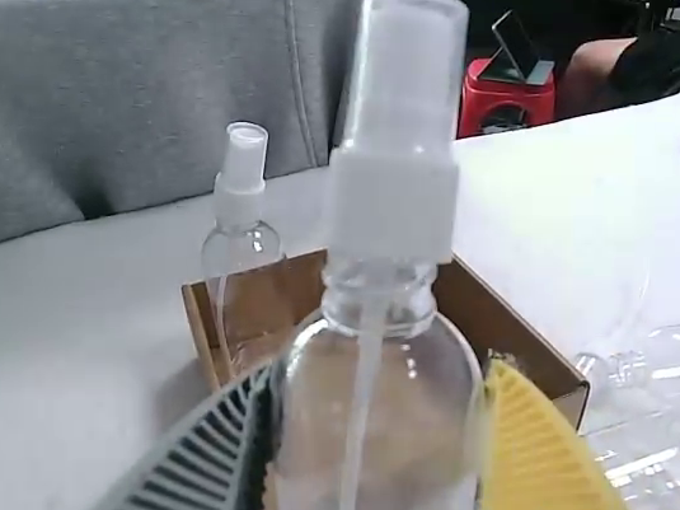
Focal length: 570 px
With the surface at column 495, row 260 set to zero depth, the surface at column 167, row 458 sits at -34 centimetres.
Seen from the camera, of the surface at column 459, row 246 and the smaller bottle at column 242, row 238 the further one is the surface at column 459, row 246.
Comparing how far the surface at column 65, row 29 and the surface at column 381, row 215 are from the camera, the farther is the surface at column 65, row 29.
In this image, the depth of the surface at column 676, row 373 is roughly 33 centimetres.
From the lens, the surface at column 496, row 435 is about 10 centimetres away.
